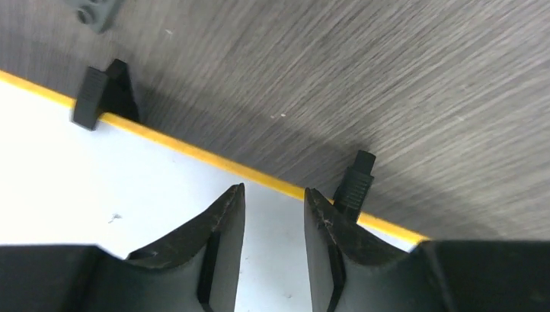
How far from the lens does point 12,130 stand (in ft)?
0.58

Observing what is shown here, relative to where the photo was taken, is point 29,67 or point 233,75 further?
point 29,67

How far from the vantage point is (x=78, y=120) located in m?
0.17

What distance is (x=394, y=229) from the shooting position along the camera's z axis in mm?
158

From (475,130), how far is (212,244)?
121 mm

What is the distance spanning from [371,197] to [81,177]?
6.30 inches

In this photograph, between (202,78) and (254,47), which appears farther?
(202,78)

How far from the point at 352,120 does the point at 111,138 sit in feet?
0.42

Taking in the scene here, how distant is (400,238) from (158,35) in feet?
0.52

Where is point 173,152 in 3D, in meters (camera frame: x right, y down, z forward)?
(-0.055, -0.002, 0.179)

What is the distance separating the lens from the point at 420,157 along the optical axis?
158 millimetres

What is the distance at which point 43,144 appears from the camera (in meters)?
0.18

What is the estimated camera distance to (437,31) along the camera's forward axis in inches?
4.75

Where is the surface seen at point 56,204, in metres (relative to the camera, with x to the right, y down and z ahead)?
(-0.118, 0.026, 0.177)

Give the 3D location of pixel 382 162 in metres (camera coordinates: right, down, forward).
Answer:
(0.055, 0.004, 0.169)

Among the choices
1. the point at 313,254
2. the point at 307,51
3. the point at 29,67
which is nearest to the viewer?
the point at 313,254

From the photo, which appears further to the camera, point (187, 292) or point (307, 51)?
point (307, 51)

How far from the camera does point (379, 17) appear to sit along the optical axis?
0.410 feet

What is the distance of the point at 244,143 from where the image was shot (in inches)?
7.73

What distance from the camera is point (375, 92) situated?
0.14 meters

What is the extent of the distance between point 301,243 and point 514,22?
136 mm

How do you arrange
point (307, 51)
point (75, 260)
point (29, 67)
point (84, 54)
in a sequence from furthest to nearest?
point (29, 67)
point (84, 54)
point (307, 51)
point (75, 260)

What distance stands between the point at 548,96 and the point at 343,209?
9.0 centimetres
